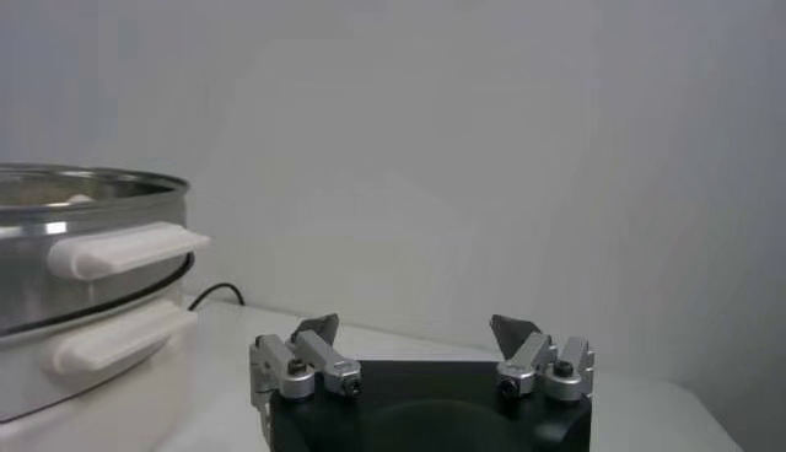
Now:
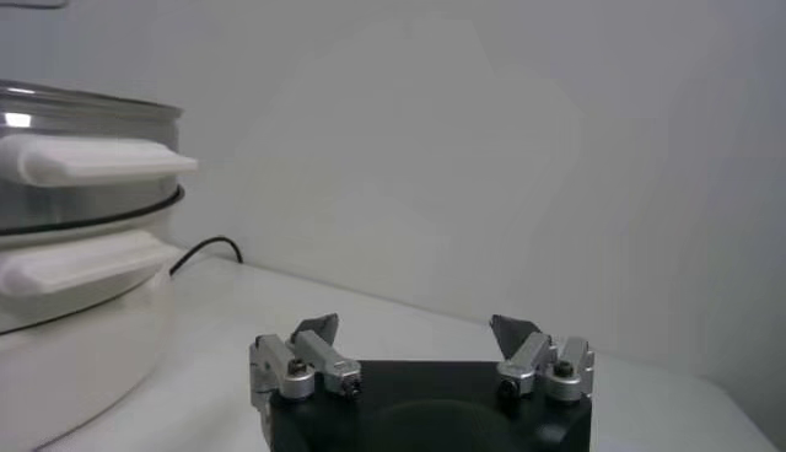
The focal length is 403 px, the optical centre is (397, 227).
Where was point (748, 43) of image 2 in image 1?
[682, 87]
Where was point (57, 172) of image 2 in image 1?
[102, 270]
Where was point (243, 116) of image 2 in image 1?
[238, 168]
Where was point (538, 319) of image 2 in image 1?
hidden
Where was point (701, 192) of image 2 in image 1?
[657, 217]
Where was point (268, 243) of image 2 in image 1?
[268, 284]
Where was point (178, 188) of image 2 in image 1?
[188, 254]
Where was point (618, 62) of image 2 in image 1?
[574, 106]
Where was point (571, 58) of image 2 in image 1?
[533, 104]
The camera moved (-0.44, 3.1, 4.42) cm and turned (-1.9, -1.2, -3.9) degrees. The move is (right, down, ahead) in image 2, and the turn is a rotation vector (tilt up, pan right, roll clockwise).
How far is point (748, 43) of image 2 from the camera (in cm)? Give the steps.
Match in image 1: (682, 87)
Lens distortion: small
With the camera's turn undone = (682, 87) rotated by (1.9, 1.2, 3.9) degrees = (708, 90)
Shift in y = 90 - 43 = 47 px
Pixels from centre = 90 - 227 = -137 px
Depth = (focal length × move down - pixels from centre × move ahead) / shift = (403 × 3.1 - (-137) × 4.42) / 47 = (1249.3 - (-605.54)) / 47 = 1854.84 / 47 = 39.5 cm
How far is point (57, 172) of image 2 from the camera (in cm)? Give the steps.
Match in image 1: (102, 270)
Lens distortion: small
With the camera's turn undone = (102, 270) rotated by (1.9, 1.2, 3.9) degrees = (114, 236)
Shift in y = 236 - 172 = 64 px
Pixels from centre = 236 - 227 = 9 px
Depth = (focal length × move down - pixels from centre × move ahead) / shift = (403 × 3.1 - 9 × 4.42) / 64 = (1249.3 - 39.78) / 64 = 1209.52 / 64 = 18.9 cm
